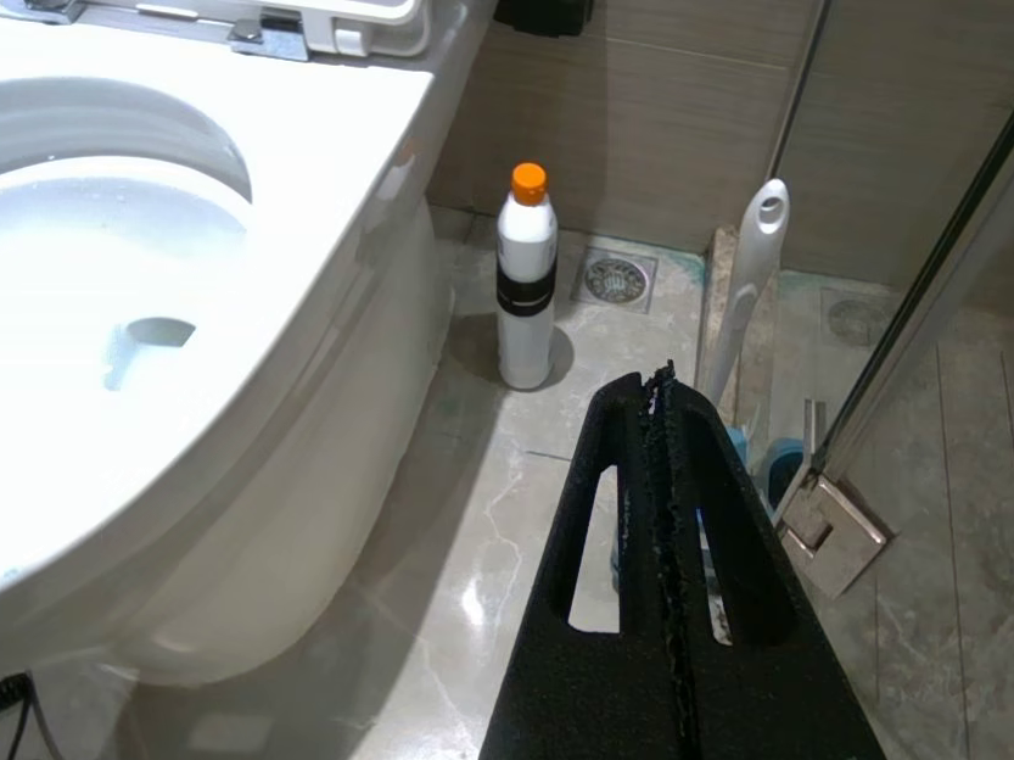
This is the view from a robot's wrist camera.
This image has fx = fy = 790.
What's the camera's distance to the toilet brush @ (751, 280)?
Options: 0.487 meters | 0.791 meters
0.487 meters

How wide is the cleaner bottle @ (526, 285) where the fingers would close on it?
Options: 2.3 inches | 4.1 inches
2.3 inches

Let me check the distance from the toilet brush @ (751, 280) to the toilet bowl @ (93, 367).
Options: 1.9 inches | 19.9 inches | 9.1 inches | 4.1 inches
19.9 inches

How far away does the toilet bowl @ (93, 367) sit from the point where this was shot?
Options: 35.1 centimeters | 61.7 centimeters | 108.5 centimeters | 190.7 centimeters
61.7 centimeters

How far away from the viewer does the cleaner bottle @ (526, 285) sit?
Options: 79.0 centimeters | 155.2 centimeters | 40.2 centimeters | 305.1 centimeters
79.0 centimeters

